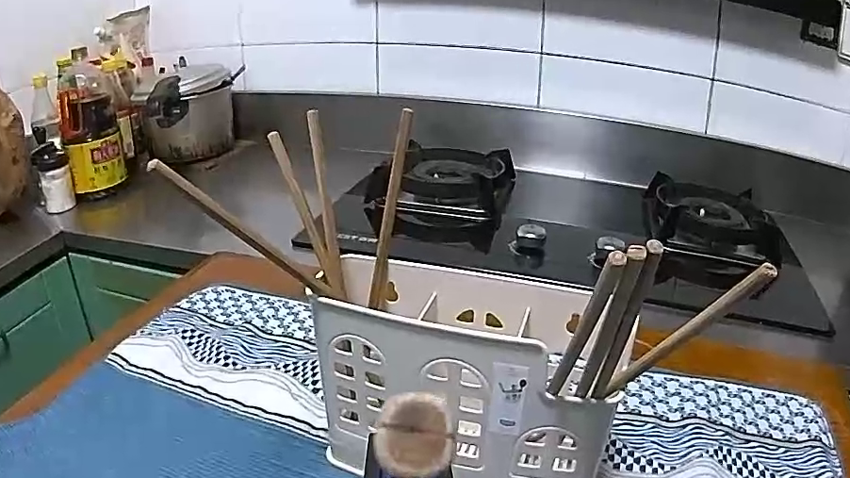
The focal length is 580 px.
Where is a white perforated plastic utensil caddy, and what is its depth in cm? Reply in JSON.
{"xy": [465, 336], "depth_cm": 30.8}
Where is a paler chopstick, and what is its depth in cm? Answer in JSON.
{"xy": [764, 272], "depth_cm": 21.8}
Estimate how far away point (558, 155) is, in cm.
104.4
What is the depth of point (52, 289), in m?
0.88
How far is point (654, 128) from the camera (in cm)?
95.7
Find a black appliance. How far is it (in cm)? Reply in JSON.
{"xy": [471, 213], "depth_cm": 85.1}
